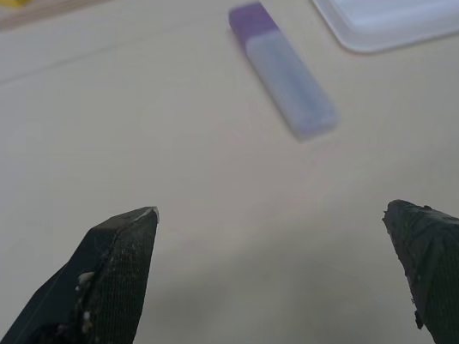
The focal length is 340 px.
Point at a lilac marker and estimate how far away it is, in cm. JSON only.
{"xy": [305, 105], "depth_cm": 19.9}
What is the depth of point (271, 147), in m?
0.191
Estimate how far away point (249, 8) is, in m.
0.245
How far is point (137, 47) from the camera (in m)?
0.253
